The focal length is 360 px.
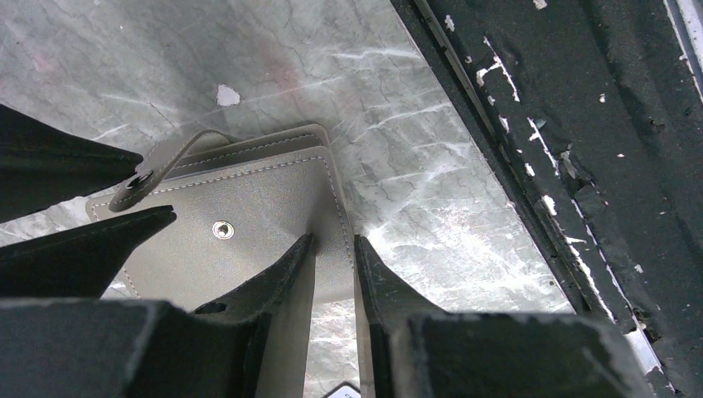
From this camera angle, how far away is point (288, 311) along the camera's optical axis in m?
0.080

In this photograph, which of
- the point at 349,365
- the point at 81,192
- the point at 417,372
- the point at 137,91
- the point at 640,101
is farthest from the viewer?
the point at 349,365

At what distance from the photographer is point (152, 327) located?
32 millimetres

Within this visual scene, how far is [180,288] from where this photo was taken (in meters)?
0.160

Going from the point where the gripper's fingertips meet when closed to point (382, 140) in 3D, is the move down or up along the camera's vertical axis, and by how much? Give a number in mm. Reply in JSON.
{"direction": "up", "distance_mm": 42}

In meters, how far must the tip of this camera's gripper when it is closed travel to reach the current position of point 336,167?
0.032

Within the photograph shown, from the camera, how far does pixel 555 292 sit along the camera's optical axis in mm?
164

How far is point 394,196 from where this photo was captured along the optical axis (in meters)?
0.154

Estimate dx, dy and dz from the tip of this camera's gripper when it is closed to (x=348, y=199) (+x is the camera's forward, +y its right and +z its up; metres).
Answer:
(0.008, 0.005, 0.018)

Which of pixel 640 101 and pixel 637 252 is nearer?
pixel 640 101

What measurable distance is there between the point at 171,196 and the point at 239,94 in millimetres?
50

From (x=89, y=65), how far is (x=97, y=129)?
0.089 ft

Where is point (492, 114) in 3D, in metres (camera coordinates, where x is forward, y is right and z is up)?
(0.136, 0.054, 0.033)

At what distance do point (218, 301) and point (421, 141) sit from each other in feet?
0.323

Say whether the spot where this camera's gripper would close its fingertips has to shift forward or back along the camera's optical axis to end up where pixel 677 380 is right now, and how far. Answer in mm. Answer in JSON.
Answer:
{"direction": "forward", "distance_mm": 24}

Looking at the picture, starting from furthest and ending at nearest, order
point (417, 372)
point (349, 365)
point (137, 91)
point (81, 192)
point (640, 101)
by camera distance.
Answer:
1. point (349, 365)
2. point (137, 91)
3. point (640, 101)
4. point (81, 192)
5. point (417, 372)

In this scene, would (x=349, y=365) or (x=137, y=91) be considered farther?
(x=349, y=365)

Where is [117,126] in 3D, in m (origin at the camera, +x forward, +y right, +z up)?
(0.156, -0.103, 0.033)

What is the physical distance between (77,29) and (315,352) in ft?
0.604

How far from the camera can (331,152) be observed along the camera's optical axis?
150 mm

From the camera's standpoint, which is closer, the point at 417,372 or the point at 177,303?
the point at 417,372

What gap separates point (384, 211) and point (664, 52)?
0.114m

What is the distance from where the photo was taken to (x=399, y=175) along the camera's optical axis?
15.0cm

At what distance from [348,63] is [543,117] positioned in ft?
0.251

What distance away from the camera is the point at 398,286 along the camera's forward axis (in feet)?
0.299

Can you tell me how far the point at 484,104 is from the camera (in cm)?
13.5

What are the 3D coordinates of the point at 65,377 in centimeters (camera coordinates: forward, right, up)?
(3.0, -2.4, -1.5)
